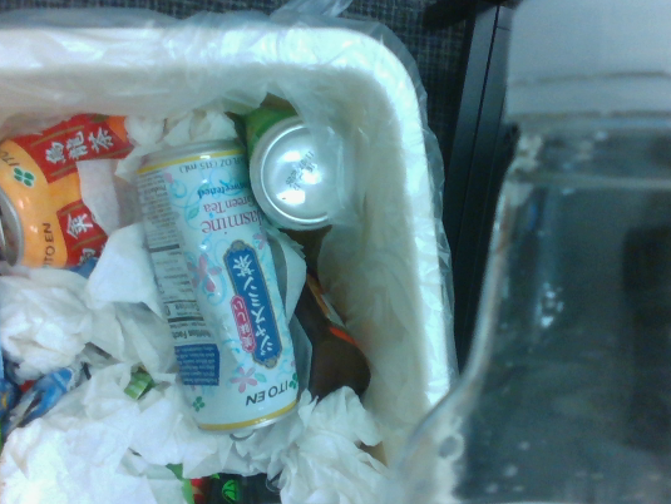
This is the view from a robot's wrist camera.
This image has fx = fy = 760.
point-to-point distance point column 338, row 63–the bin near column 403, row 104	3 cm.
camera range to the bin near column 403, row 104	30 cm.
point column 338, row 63 camera range	29 cm.
